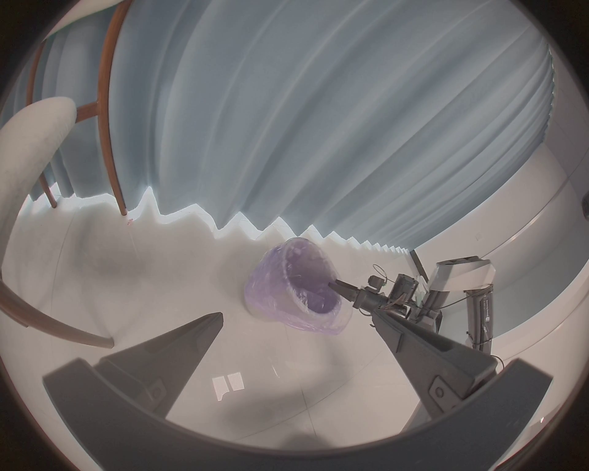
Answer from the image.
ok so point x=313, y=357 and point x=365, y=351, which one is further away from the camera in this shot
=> Point x=365, y=351
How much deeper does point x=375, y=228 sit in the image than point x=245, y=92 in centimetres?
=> 74.3 cm
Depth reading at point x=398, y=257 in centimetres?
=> 155.2 cm
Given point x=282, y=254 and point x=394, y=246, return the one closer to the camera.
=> Point x=282, y=254
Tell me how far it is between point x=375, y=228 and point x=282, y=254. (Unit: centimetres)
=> 87.3 cm
